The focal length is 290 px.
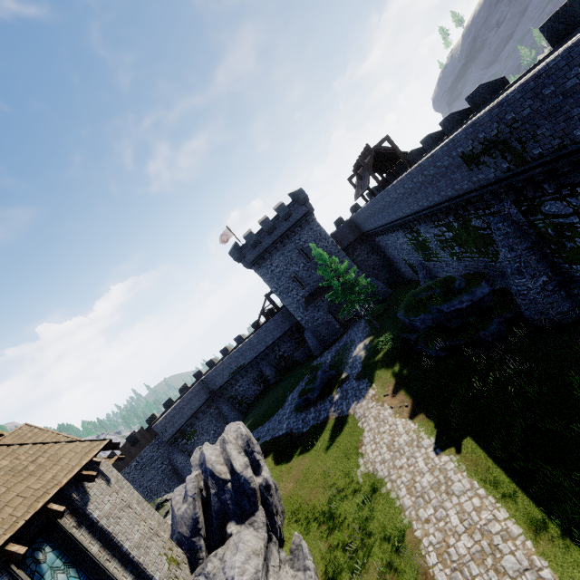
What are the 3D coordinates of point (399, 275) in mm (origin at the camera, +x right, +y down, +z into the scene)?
(14556, -1872, 38656)

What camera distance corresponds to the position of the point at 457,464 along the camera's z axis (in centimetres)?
1185

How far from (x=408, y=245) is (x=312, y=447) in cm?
2001

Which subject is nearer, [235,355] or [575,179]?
[575,179]

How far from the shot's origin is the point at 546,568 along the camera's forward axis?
25.3 feet

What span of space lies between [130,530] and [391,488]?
34.6 ft

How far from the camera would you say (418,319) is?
20.1 m

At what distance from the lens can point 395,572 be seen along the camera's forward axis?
1002 cm

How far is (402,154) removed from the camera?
24297mm

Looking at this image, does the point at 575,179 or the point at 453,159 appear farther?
the point at 453,159

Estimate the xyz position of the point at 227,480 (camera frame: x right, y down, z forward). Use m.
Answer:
(-2.81, 8.65, 13.15)

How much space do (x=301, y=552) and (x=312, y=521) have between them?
1.91 metres

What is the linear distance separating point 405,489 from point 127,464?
34.4m

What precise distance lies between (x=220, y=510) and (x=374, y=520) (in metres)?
6.56

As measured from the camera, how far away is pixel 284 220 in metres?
34.9

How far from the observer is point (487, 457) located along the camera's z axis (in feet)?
37.1

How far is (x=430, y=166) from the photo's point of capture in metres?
15.3

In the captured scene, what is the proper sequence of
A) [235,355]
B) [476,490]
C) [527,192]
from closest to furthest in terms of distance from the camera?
1. [476,490]
2. [527,192]
3. [235,355]

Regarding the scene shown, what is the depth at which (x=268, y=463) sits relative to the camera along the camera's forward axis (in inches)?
818

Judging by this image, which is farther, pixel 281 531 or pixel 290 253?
pixel 290 253

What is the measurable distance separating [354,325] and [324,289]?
5.74 m

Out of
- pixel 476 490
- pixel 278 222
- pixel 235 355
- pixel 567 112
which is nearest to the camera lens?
pixel 567 112

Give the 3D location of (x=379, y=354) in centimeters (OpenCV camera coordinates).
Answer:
(743, 539, 2414)
